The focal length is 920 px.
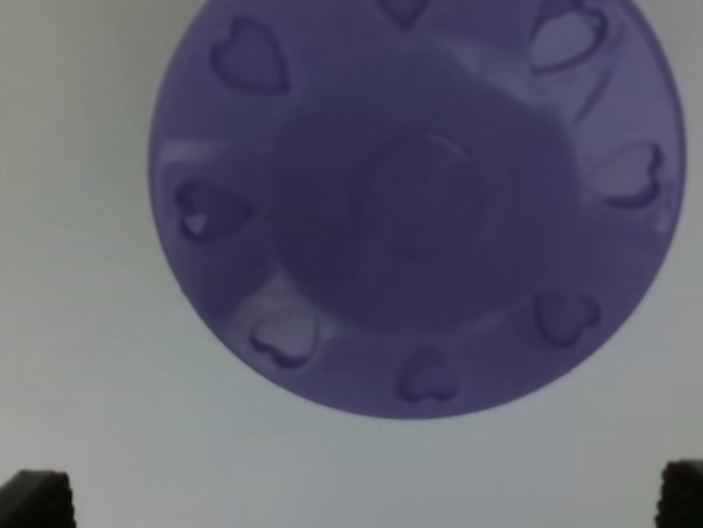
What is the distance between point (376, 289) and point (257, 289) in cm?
1.8

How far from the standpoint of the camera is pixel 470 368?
14.5cm

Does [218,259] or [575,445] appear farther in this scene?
[575,445]

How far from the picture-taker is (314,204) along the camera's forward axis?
0.134 meters

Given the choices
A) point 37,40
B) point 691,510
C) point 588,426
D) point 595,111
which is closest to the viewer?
point 691,510

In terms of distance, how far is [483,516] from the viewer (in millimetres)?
226

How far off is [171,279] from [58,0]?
0.199 ft

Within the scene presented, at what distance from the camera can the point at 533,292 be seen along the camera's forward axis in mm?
140

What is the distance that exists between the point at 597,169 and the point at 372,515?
0.123 metres

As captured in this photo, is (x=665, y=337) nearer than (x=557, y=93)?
No

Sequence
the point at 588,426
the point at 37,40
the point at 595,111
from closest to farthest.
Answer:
the point at 595,111, the point at 37,40, the point at 588,426

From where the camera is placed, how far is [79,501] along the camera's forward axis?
0.731 ft

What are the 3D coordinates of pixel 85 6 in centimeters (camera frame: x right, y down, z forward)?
(-5.0, -4.9, 17.6)

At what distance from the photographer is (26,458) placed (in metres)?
0.218

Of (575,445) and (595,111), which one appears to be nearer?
(595,111)

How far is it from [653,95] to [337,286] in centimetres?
5.2

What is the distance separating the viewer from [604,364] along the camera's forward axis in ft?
0.689

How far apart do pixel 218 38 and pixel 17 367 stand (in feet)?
0.372

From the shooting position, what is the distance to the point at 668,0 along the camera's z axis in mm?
178

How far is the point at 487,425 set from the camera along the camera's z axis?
0.708ft

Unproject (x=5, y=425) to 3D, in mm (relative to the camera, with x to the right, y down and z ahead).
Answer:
(-80, 37, 214)

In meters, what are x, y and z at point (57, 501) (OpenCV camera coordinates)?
(-0.037, 0.030, 0.115)

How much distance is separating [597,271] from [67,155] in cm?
10.9
